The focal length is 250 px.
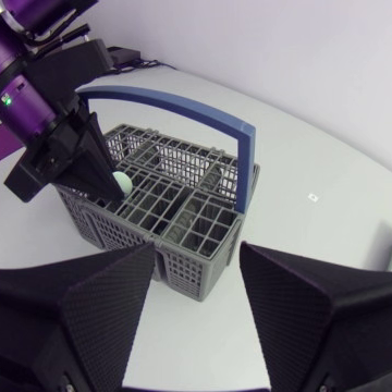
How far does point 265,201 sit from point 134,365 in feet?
1.07

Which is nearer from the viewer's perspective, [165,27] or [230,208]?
[230,208]

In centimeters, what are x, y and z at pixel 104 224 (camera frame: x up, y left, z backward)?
(-3.3, 10.2, -26.1)

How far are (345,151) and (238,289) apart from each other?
45.7 cm

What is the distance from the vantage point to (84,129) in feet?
0.64

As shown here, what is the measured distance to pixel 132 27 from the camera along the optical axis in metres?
0.91

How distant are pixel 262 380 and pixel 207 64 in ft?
2.82

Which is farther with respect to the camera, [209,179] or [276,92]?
[276,92]

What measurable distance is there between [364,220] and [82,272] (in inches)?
18.64

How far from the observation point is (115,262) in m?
0.08

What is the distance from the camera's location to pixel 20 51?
0.13m

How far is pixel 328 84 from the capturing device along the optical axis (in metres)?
0.52

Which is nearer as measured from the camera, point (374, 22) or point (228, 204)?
point (228, 204)

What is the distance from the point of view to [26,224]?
361 millimetres

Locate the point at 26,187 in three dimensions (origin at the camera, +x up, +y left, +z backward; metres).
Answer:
(0.005, 0.132, -0.161)

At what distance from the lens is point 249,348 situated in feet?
0.82

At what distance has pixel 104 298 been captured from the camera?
0.07 meters
